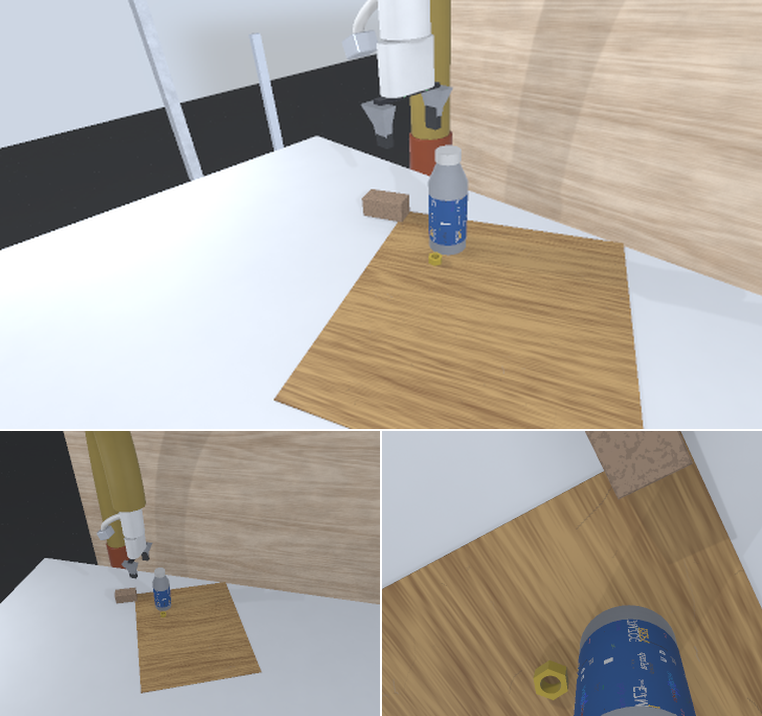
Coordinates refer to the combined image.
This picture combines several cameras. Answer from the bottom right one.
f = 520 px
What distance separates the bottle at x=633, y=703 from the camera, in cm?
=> 17.8 cm
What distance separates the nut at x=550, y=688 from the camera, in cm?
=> 26.7 cm
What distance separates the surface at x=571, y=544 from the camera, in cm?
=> 24.1 cm
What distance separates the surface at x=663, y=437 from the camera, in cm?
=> 19.1 cm
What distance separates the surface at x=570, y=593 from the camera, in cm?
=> 25.1 cm
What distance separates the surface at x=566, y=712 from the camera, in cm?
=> 27.6 cm
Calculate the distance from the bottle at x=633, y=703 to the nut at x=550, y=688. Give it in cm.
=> 9.5 cm
